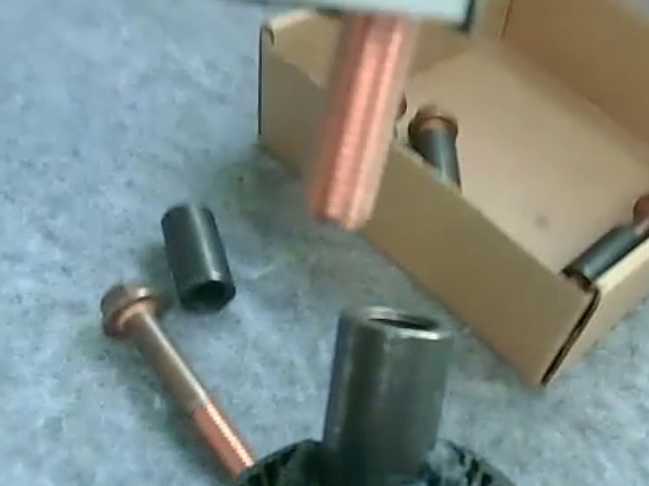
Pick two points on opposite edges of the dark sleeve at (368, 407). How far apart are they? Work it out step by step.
Physical size ≈ 1.7 cm
Opposite edges: (327, 402), (441, 418)
Apparent size = √((441 − 327)² + (418 − 402)²) = 115 px
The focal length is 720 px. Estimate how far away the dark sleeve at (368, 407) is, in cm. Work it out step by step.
Depth = focal length × physical size ÷ apparent size = 720 × 1.7 ÷ 115 = 10.6 cm
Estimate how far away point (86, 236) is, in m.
0.24
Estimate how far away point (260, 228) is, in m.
0.26
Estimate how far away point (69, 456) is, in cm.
19.7
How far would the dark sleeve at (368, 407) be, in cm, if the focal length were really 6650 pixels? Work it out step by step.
Depth = focal length × physical size ÷ apparent size = 6650 × 1.7 ÷ 115 = 98.3 cm
